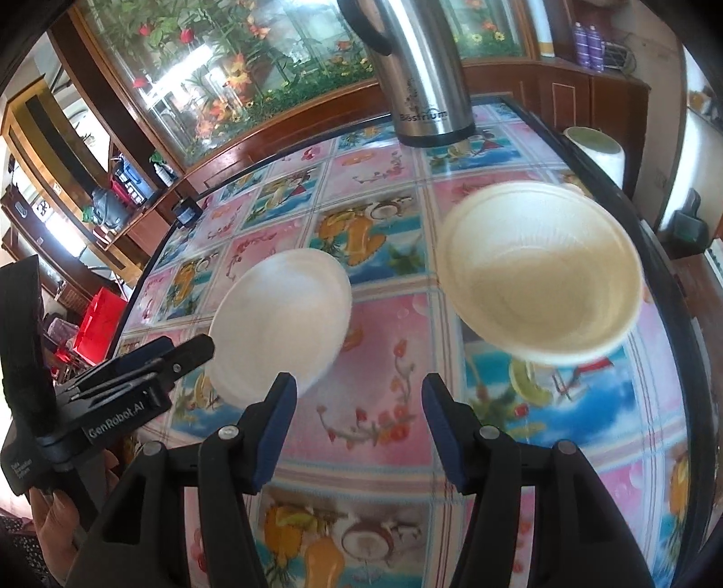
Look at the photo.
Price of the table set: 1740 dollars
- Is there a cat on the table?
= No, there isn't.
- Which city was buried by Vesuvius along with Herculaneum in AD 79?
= Pompeii was buried by the eruption of Vesuvius in AD 79.
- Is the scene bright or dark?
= The scene is fairly bright, with light coming from the left.
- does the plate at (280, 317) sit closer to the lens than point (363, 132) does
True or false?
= True.
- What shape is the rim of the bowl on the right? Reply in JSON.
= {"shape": "round"}
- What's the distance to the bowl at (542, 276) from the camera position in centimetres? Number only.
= 17.9
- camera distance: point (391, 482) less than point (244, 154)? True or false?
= True.
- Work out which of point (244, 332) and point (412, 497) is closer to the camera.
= point (412, 497)
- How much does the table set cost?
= The table set costs 1740 dollars.
